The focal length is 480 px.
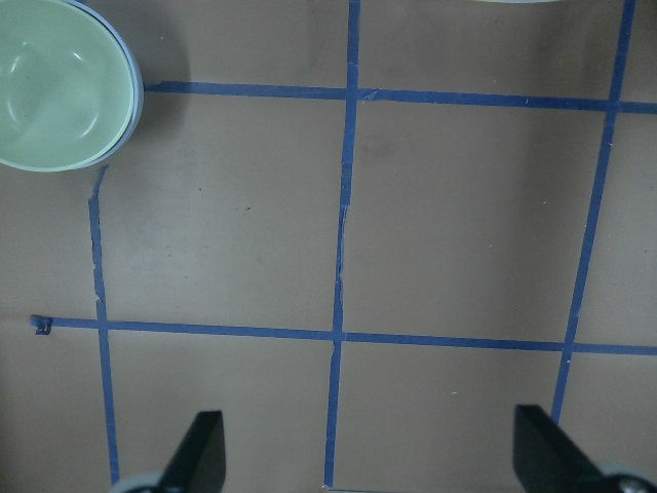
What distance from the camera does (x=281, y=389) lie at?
1.686ft

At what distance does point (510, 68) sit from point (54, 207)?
45.4 centimetres

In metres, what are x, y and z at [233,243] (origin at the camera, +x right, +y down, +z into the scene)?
(-0.097, -0.003, 0.475)

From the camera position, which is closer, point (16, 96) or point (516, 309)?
point (16, 96)

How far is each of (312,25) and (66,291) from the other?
36.0 cm

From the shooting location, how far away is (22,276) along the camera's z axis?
0.49 m

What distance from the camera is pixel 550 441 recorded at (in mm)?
122

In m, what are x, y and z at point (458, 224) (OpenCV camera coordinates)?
(0.124, -0.021, 0.462)

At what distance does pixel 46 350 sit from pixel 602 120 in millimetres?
602

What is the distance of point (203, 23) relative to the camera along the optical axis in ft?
1.40

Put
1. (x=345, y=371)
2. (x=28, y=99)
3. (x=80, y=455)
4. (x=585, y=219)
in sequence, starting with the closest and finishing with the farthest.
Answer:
(x=28, y=99), (x=585, y=219), (x=345, y=371), (x=80, y=455)

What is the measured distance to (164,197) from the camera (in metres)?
0.47

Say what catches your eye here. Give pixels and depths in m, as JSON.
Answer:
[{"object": "green bowl", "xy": [56, 83], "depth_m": 0.429}]

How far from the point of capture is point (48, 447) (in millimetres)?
541

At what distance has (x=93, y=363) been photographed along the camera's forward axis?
20.18 inches

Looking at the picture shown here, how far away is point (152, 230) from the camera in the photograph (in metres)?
0.47

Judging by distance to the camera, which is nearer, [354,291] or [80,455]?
[354,291]

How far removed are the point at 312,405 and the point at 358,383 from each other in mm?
56
